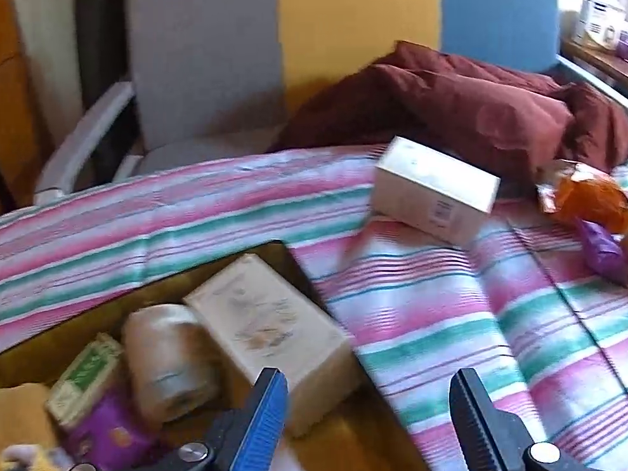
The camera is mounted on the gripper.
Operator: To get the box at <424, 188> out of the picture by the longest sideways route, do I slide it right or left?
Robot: left
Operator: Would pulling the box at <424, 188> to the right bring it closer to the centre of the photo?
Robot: no
